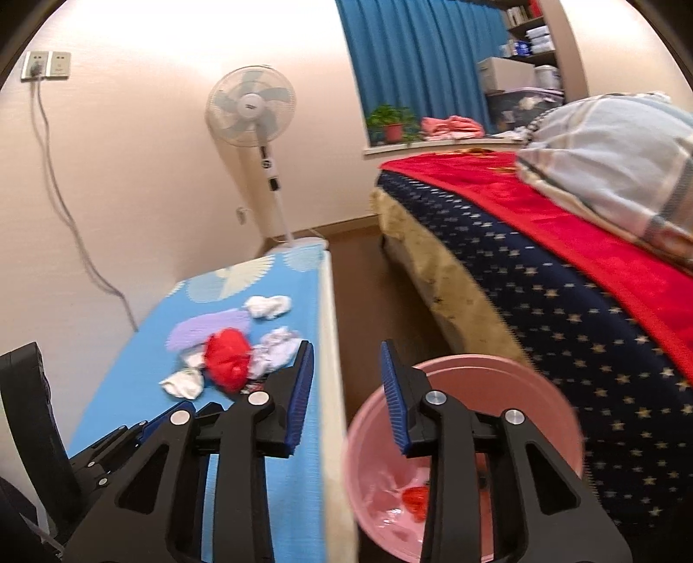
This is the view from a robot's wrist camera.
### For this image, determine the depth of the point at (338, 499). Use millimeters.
180 millimeters

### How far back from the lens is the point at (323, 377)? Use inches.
12.1 inches

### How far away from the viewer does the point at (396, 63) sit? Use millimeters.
1632 millimeters

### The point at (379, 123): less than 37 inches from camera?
no

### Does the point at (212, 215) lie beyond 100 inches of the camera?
no

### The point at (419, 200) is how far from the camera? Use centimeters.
58.3 centimeters

